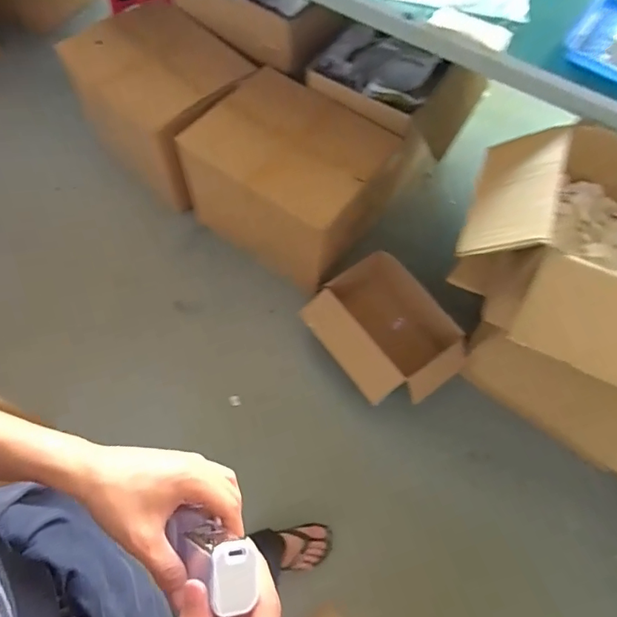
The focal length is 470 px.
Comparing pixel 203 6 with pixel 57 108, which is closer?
pixel 203 6

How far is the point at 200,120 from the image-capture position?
1377 mm

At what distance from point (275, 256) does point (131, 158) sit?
0.698 metres

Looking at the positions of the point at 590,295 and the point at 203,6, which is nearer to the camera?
the point at 590,295

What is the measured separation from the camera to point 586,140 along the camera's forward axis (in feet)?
3.158

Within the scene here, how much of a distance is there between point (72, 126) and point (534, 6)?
1516mm

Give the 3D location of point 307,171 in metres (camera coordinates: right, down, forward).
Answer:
(-0.003, -0.395, 1.343)

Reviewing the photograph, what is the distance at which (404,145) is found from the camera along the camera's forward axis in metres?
1.336

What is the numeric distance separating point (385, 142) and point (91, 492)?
48.17 inches

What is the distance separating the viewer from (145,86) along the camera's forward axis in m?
1.625

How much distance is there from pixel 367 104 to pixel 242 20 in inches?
20.96

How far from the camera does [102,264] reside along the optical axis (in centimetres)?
175.0

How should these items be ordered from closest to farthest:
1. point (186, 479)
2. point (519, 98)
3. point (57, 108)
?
point (186, 479) < point (57, 108) < point (519, 98)

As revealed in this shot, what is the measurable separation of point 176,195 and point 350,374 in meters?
0.882

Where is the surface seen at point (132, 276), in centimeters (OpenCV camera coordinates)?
(-64.8, -11.9, 171.7)

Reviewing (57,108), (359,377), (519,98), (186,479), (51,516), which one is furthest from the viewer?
(519,98)

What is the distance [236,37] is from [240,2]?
0.176m

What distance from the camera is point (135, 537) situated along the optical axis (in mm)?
319

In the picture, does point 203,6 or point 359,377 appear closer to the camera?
point 359,377

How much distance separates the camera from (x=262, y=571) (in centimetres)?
29.4

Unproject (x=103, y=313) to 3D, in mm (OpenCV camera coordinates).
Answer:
(-747, 17, 1703)

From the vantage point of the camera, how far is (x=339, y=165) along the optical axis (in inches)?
52.64

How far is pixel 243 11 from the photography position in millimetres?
1466
